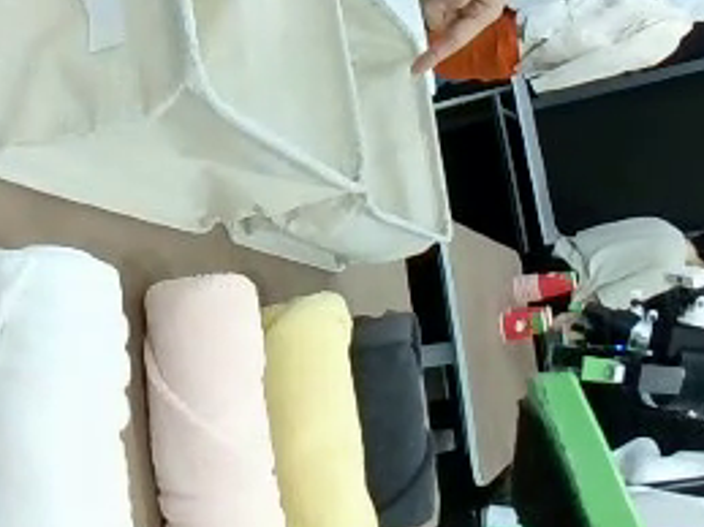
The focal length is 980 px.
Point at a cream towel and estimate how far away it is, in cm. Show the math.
Location: (213, 455)
Endpoints: (152, 458), (271, 444)
Span in the image = √((271 − 152)² + (458 − 444)²) = 120 px
Physical span ≈ 7.3 cm
Distance from the camera = focal length × physical span / span in the image = 980 × 7.3 / 120 = 59.6 cm
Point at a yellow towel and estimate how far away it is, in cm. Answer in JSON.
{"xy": [308, 381], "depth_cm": 70.7}
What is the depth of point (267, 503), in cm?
56.1
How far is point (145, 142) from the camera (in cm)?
50.1
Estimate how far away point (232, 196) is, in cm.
65.0
